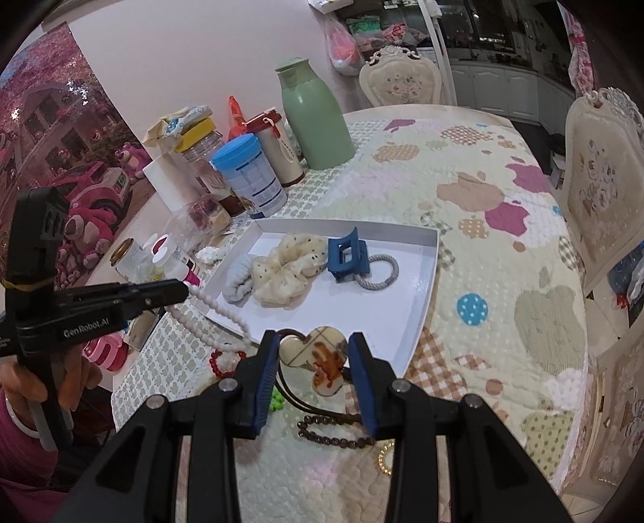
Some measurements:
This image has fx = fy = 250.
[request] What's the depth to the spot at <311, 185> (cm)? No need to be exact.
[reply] 53 cm
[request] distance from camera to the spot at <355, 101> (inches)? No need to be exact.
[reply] 51 in
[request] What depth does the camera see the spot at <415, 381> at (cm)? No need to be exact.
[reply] 22 cm
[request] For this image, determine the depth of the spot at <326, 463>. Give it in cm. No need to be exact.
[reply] 20 cm
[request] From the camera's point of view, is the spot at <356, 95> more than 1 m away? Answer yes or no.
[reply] Yes
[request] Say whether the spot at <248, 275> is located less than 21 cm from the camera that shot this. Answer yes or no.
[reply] No
